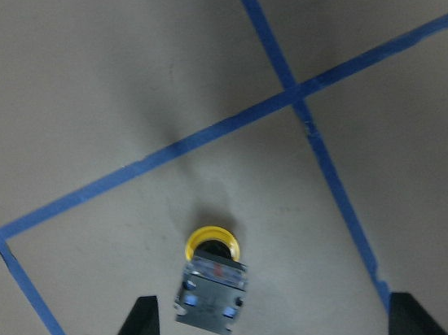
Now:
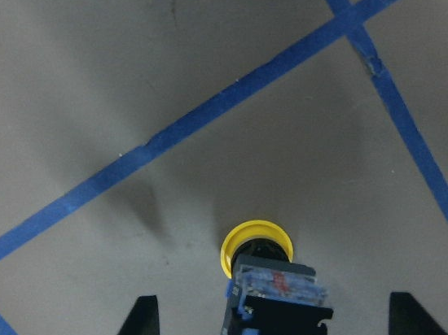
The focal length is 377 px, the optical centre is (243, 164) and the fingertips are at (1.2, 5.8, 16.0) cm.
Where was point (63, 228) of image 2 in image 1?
[76, 212]
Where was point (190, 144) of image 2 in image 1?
[172, 165]
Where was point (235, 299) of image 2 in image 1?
[186, 276]
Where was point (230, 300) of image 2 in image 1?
[182, 276]
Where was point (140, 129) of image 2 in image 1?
[138, 150]
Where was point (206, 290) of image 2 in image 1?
[175, 273]
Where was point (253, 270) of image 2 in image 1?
[201, 260]
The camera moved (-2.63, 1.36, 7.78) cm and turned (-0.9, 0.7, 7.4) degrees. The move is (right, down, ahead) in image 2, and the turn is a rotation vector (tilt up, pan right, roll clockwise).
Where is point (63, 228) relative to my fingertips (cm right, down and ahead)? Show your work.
In image 1: (76, 212)
Lens distortion: small
Corrected for the turn = (76, 212) rotated by (0.9, -0.7, -7.4) degrees = (78, 228)
Disparity in x = 78 - 63 = 15 px
Pixels from centre = 78 - 243 = -165 px
Depth = (focal length * move right - pixels from centre * move ahead) / disparity = (377 * (-2.63) - (-165) * 7.78) / 15 = (-991.51 - (-1283.7)) / 15 = 292.19 / 15 = 19.5 cm
Right of the camera = (x - centre x) * depth / focal length = (63 - 243) * 19.5 / 377 = -9.3 cm
Down from the camera = (y - centre y) * depth / focal length = (228 - 164) * 19.5 / 377 = 3.3 cm
Offset = (right, down, depth) - fingertips = (-9.3, 3.3, 19.5) - (1.2, 5.8, 16.0) = (-10.5, -2.5, 3.5) cm
Between the fingers? no
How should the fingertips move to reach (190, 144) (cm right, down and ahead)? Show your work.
In image 1: (172, 165)
Lens distortion: small
Corrected for the turn = (172, 165) rotated by (0.9, -0.7, -7.4) degrees = (168, 169)
Disparity in y = 169 - 144 = 25 px
Pixels from centre = 169 - 164 = 5 px
Depth = (focal length * move down - pixels from centre * move ahead) / disparity = (377 * 1.36 - 5 * 7.78) / 25 = (512.72 - 38.9) / 25 = 473.82 / 25 = 19.0 cm
Right of the camera = (x - centre x) * depth / focal length = (190 - 243) * 19.0 / 377 = -2.7 cm
Down from the camera = (y - centre y) * depth / focal length = (144 - 164) * 19.0 / 377 = -1.0 cm
Offset = (right, down, depth) - fingertips = (-2.7, -1.0, 19.0) - (1.2, 5.8, 16.0) = (-3.9, -6.8, 3.0) cm
Between the fingers? no
